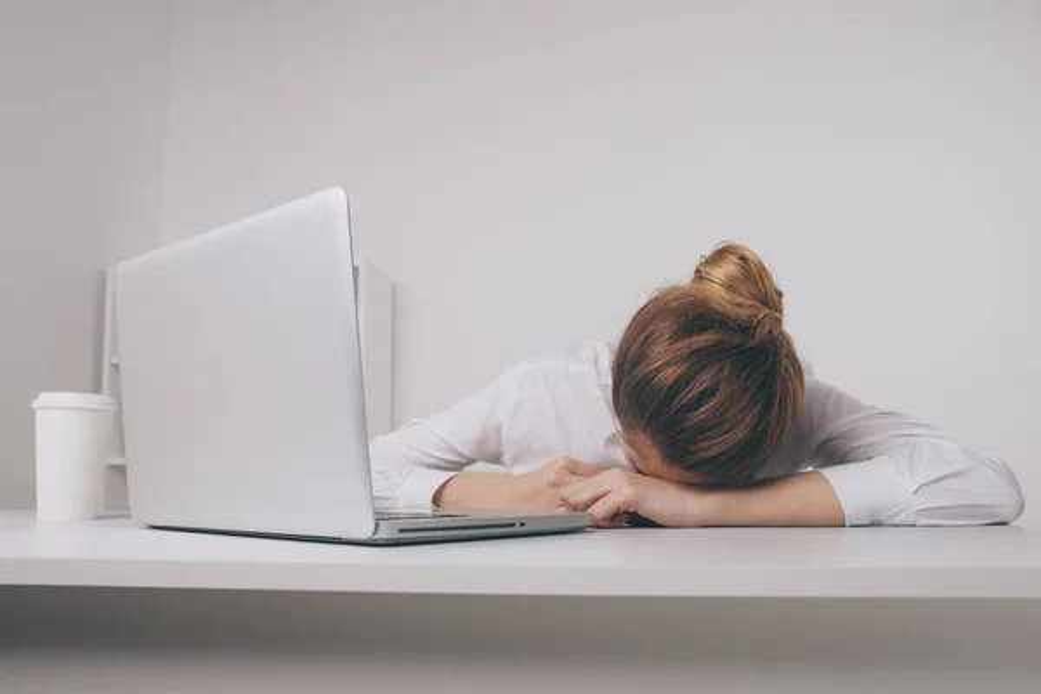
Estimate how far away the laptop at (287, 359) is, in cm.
77.1
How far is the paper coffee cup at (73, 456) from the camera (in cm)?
116.9
